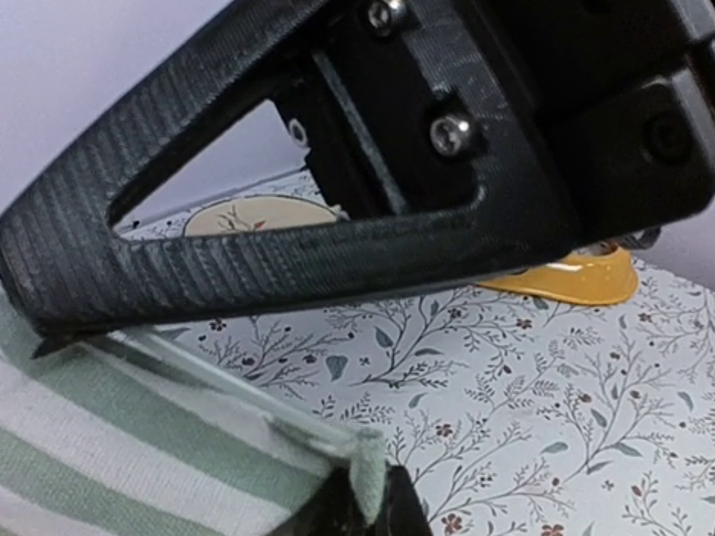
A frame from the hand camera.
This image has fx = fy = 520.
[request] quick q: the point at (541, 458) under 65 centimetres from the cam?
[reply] Yes
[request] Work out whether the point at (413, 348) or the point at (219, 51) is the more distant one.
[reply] The point at (413, 348)
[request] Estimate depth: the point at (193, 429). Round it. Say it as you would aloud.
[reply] Eight centimetres
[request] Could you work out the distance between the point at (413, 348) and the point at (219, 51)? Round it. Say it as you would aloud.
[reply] Forty-five centimetres
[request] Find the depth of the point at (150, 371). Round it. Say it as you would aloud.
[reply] Eight centimetres
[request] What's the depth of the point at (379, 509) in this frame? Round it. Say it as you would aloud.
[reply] Eight centimetres
